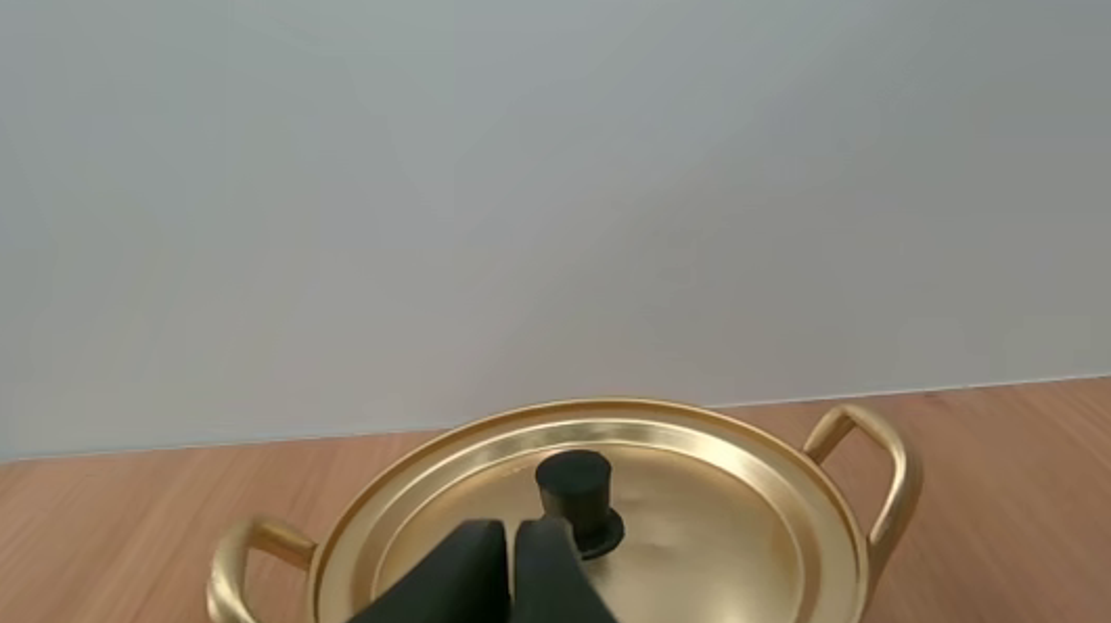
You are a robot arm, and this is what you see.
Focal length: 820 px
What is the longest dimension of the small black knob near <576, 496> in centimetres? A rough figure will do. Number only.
3
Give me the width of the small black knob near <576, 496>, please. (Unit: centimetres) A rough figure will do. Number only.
2
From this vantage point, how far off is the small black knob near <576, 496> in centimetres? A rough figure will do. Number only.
24
